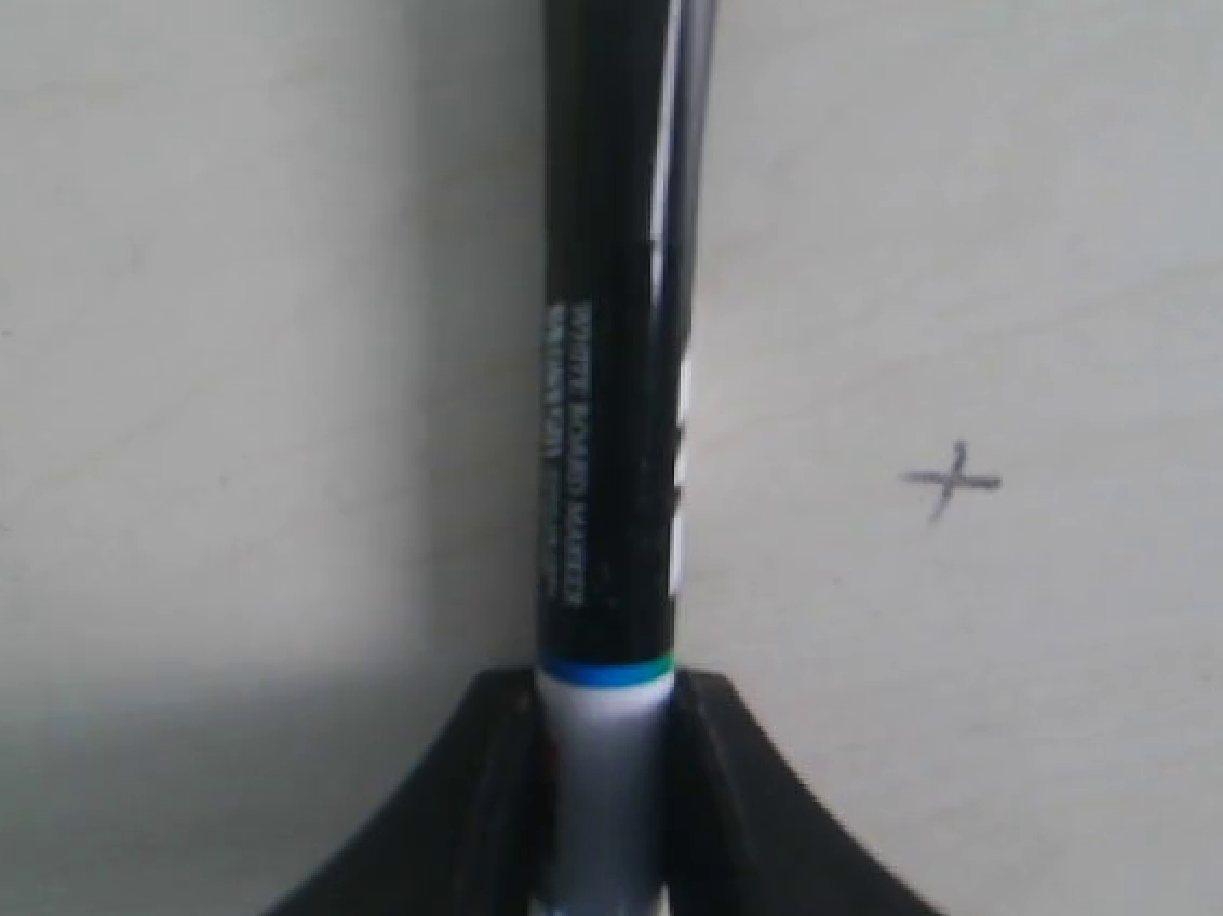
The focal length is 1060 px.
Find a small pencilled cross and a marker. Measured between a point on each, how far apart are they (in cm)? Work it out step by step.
Small pencilled cross: at (953, 480), depth ≈ 11.3 cm
Marker: at (627, 59), depth ≈ 9.1 cm
Gap across the image ≈ 5.0 cm
Depth gap = 11.3 - 9.1 = 2.2 cm
Total distance = √(gap across the image² + depth gap²) = √(5.0² + 2.2²) = 5.5 cm
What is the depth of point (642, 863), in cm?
10.8
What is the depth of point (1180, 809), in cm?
12.1
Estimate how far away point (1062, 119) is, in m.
0.103
